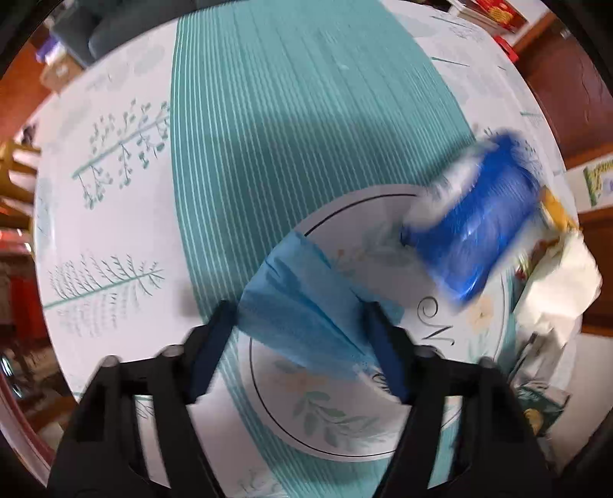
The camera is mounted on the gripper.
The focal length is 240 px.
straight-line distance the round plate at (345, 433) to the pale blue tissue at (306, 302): 3.9 in
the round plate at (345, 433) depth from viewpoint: 4.5 in
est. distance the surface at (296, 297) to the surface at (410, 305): 2.7 in
